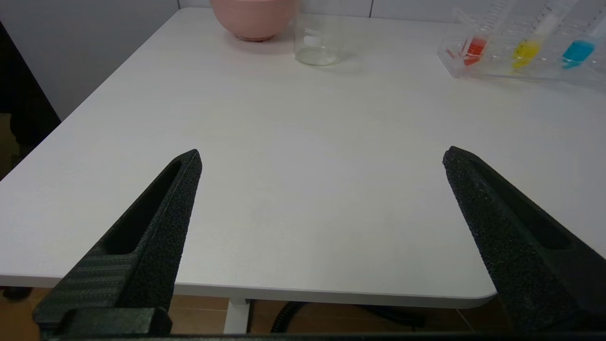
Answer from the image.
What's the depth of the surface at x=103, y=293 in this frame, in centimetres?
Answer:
Around 6.3 cm
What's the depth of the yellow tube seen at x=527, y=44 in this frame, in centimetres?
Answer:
Around 45.9 cm
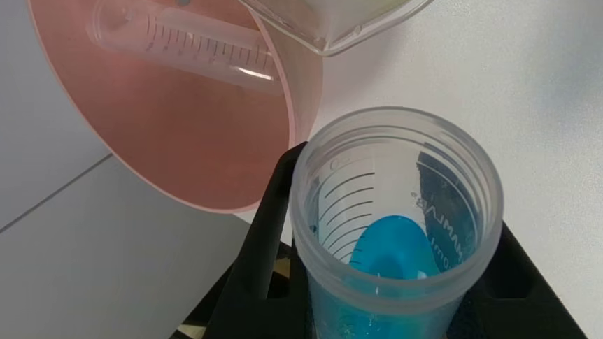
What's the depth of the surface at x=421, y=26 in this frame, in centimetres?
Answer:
Around 21.5 cm
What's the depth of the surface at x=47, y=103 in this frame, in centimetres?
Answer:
Around 33.2 cm
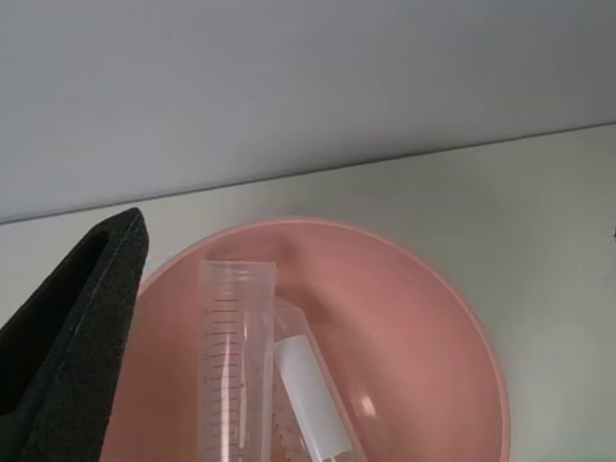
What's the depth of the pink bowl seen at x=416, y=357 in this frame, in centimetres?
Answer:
Around 25.4 cm
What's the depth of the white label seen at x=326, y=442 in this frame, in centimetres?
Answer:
Around 24.7 cm
